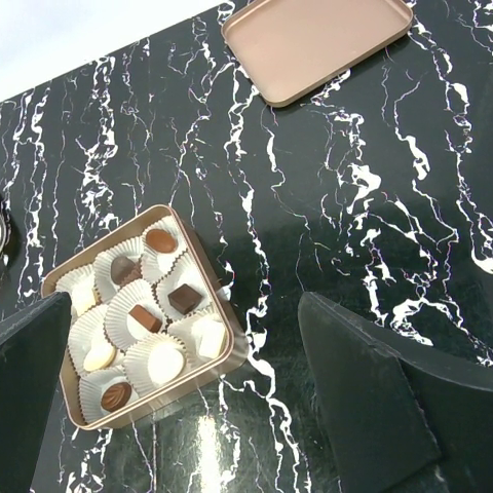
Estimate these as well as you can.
Q: Which side border of the image, right or left, has more space between it and the white paper cup at [117, 308]?
A: Right.
Q: If air were blown at the white paper cup at [117, 308] from the photo's middle outward, which way would the white paper cup at [117, 308] be pushed, left or right?
A: Left.
